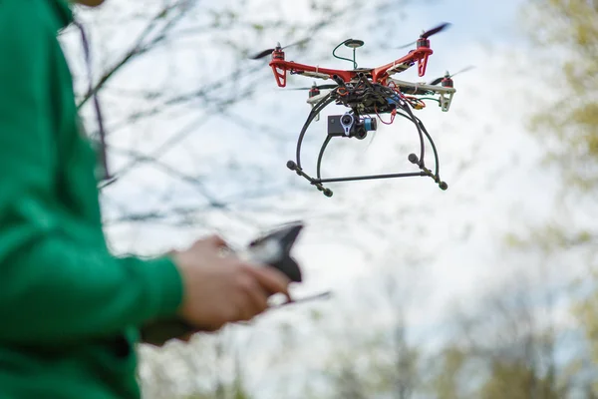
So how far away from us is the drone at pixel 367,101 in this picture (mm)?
3138 mm.
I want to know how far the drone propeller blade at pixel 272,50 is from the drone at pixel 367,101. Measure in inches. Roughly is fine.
10 in.
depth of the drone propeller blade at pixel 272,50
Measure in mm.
3206 mm.
